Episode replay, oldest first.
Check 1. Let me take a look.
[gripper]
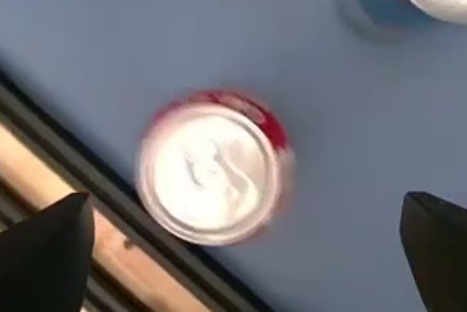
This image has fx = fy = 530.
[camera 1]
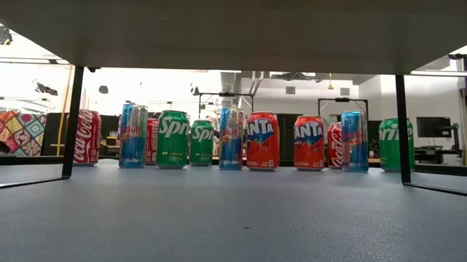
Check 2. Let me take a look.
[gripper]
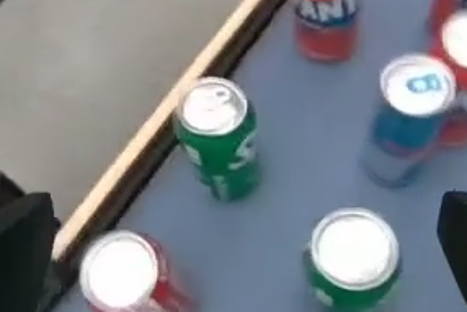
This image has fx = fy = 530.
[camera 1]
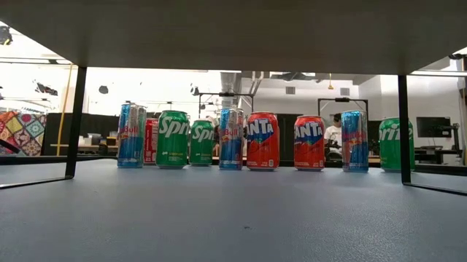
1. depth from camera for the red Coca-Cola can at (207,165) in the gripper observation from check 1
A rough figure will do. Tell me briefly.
Its depth is about 0.21m.
